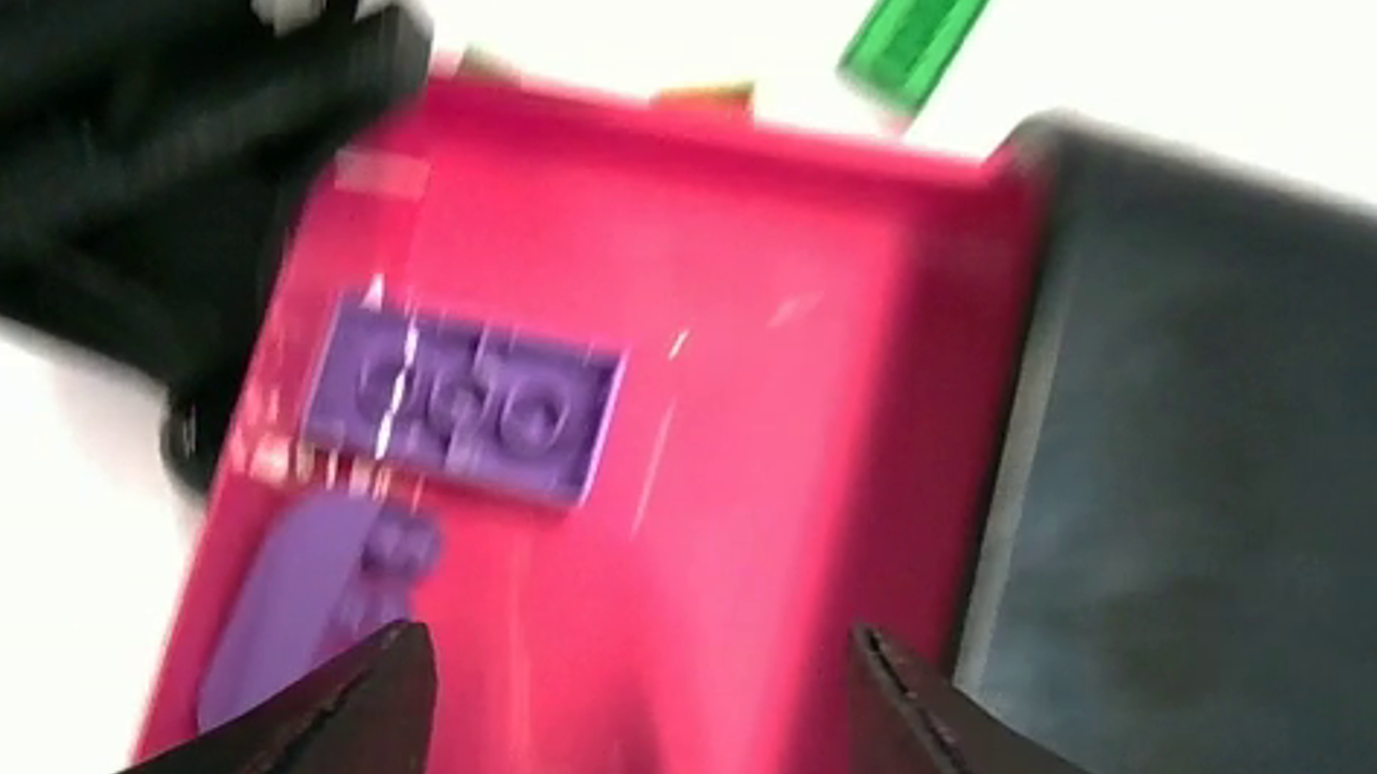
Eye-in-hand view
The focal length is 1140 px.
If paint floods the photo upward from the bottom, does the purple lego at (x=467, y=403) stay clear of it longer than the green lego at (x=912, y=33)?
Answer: no
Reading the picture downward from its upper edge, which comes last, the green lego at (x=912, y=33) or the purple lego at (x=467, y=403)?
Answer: the purple lego
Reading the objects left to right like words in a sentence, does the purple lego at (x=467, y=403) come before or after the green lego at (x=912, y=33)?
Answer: before
